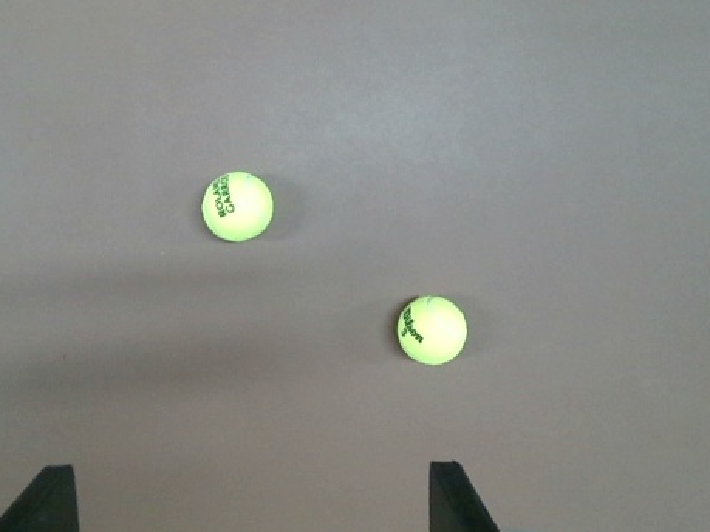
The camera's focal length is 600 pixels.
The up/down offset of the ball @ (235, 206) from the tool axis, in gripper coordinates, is 6 cm up.
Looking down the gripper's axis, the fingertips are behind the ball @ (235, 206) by 40 cm.
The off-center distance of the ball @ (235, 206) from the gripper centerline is 4 cm left.
